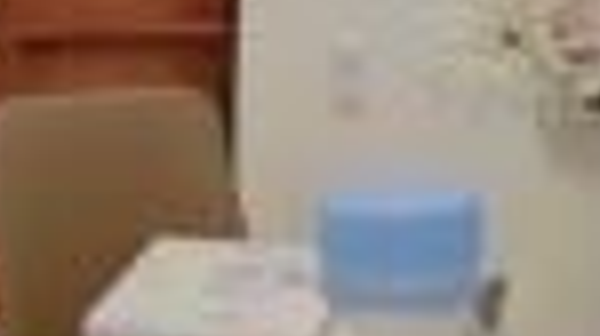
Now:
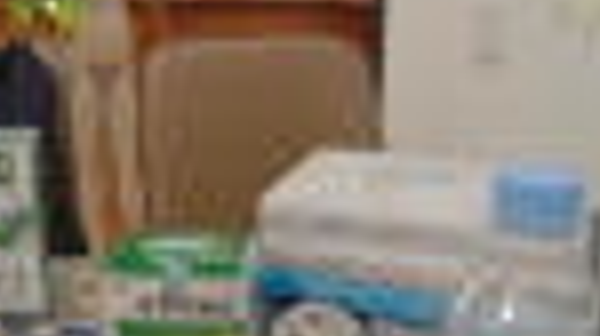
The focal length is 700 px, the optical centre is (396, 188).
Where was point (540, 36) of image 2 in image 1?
[405, 81]
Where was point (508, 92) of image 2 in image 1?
[371, 142]
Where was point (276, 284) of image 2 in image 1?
out of view
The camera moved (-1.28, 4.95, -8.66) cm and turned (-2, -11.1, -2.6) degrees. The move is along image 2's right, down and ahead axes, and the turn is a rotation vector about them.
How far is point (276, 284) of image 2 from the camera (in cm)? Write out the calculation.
Same point in image 1: out of view, so can't triangulate
Estimated depth ≈ 50.3 cm
